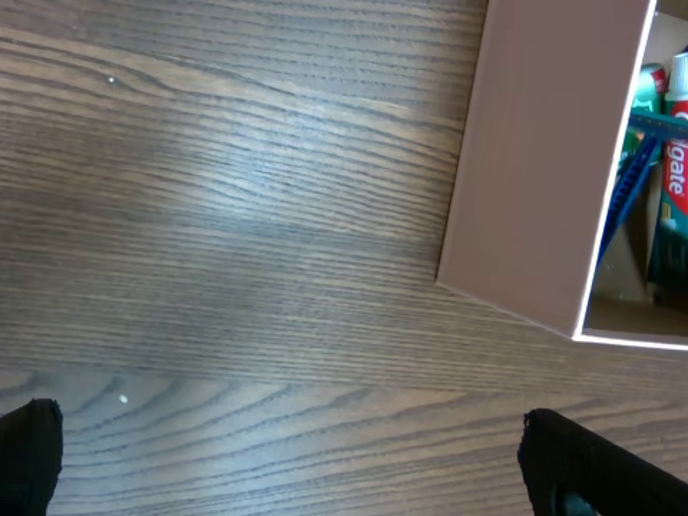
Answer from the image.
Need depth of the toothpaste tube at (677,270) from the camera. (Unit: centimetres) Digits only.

29.1

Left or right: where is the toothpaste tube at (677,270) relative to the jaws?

right

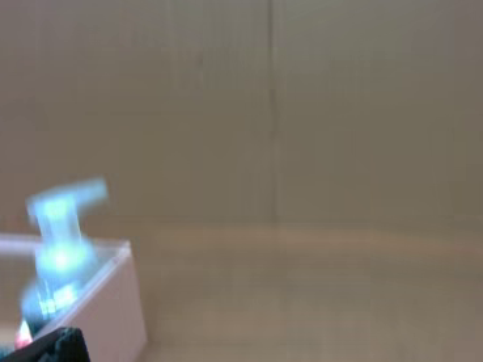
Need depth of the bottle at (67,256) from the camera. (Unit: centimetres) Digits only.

31.1

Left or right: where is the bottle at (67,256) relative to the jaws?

left

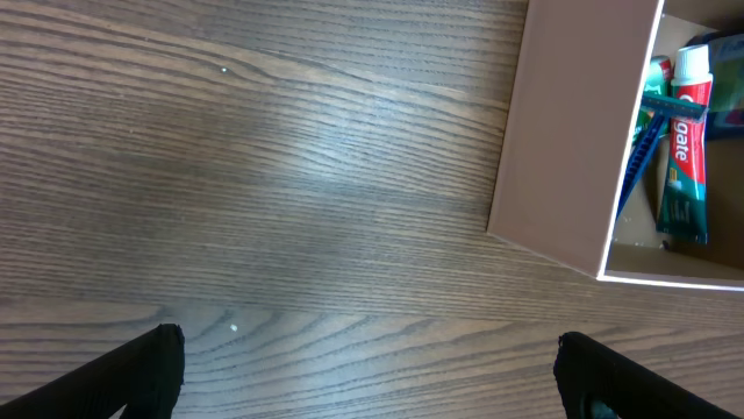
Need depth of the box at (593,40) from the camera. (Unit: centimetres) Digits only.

19.8

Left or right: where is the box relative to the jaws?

right

